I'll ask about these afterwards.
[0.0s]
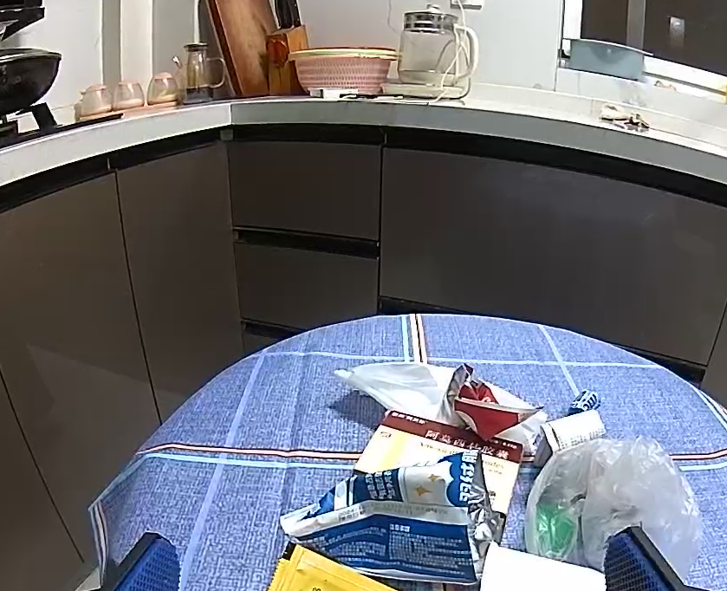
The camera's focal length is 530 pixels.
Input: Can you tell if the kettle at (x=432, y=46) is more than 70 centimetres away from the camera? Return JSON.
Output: {"value": true}
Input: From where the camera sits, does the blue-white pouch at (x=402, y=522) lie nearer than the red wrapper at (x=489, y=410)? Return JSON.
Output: {"value": true}
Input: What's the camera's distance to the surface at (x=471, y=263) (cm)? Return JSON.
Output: {"value_cm": 99.8}
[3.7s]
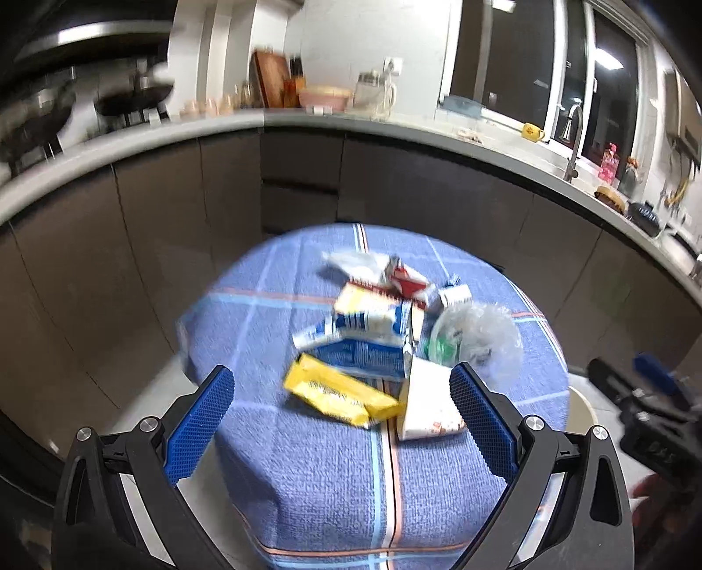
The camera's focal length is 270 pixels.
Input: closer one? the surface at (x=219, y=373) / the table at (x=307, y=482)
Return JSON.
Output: {"value": "surface at (x=219, y=373)"}
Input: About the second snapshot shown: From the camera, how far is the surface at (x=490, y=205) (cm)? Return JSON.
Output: {"value_cm": 78.1}
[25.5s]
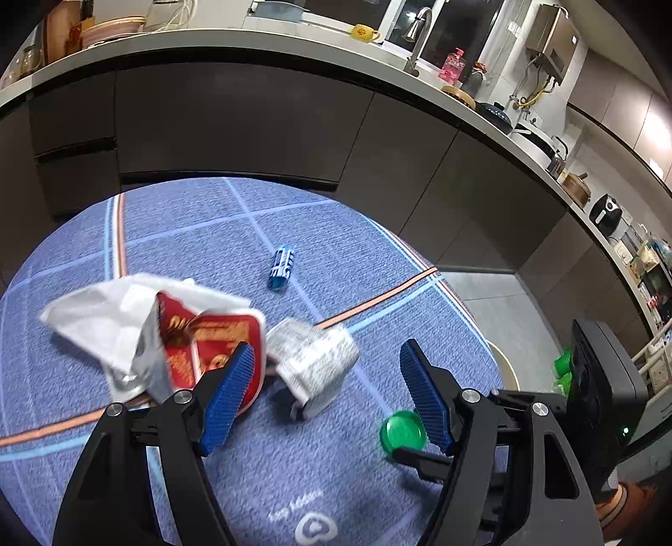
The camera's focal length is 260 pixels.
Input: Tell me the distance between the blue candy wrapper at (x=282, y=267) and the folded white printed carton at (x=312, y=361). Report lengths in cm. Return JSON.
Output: {"value_cm": 11.5}
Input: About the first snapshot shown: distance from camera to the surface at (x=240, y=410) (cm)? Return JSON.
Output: {"value_cm": 45.7}
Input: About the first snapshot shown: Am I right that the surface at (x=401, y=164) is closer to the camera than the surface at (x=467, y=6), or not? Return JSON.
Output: {"value": true}
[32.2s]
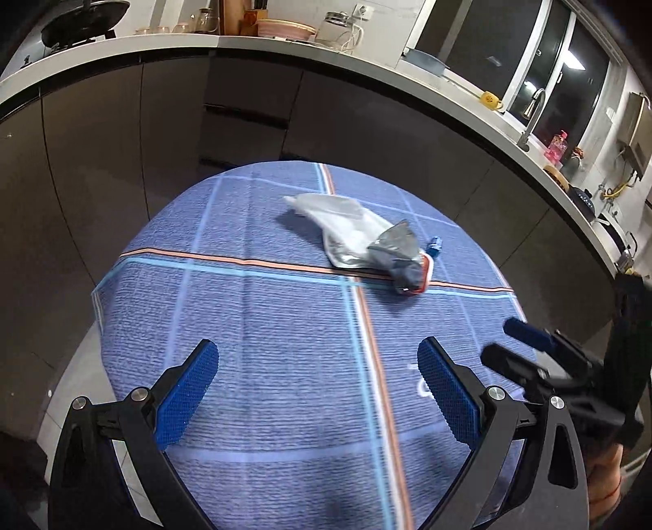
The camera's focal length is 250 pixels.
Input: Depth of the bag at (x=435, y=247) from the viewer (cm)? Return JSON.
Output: {"value_cm": 32.8}
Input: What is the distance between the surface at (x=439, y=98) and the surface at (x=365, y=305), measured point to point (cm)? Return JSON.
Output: {"value_cm": 70.7}
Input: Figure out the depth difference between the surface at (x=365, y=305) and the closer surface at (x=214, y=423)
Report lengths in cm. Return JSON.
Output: {"value_cm": 11.0}
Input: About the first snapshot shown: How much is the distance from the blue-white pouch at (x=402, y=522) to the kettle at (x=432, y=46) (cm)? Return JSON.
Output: {"value_cm": 127.2}
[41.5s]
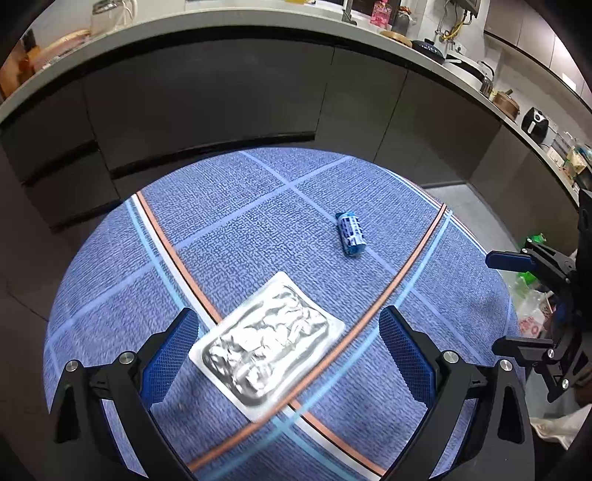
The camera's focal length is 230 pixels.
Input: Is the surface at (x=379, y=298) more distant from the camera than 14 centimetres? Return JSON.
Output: {"value": true}
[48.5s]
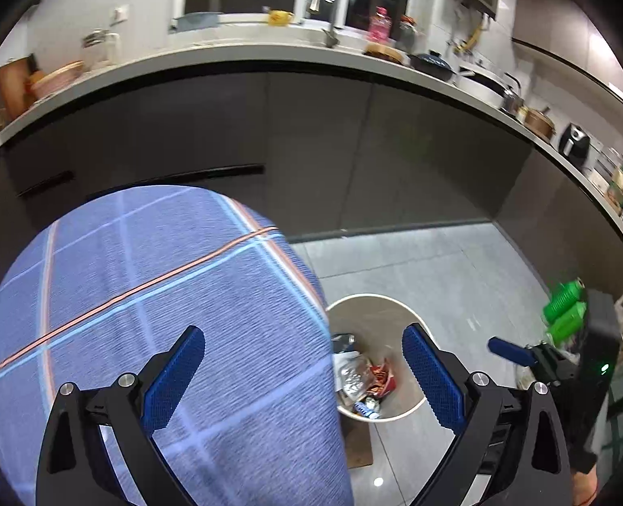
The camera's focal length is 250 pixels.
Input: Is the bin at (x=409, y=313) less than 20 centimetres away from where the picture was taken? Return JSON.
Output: {"value": false}
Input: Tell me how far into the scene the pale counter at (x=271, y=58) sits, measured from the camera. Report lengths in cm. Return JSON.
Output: {"value_cm": 51.7}
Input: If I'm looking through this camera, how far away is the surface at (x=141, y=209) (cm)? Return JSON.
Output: {"value_cm": 31.1}
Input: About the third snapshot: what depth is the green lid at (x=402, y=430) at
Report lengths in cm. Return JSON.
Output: {"value_cm": 16.2}
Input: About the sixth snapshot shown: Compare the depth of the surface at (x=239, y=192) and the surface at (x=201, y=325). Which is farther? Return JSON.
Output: {"value": "surface at (x=239, y=192)"}
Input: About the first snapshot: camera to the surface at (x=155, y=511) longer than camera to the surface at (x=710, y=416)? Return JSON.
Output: {"value": false}
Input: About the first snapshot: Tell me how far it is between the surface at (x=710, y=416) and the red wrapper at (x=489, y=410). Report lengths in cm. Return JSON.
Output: {"value_cm": 27.6}
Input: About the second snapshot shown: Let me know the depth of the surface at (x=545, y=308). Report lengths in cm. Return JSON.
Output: {"value_cm": 89.4}
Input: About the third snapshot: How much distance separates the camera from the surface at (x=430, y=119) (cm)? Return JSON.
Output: {"value_cm": 62.8}
